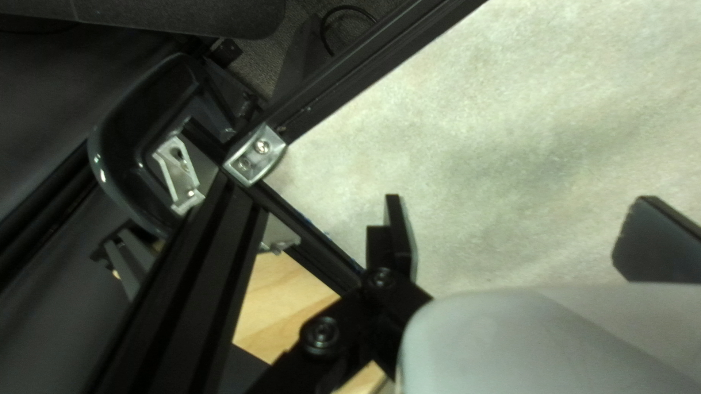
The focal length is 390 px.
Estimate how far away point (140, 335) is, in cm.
13.7
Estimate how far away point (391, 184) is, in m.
0.249
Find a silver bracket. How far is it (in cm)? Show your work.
Position in the image: (259, 152)
Opposite edges: (233, 175), (277, 135)
Apparent size = sqrt((277 - 233)**2 + (175 - 135)**2) = 59 px
Actual size ~ 3.4 cm
Depth = focal length * actual size / apparent size = 390 * 3.4 / 59 = 22.5 cm
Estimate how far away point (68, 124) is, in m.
0.597
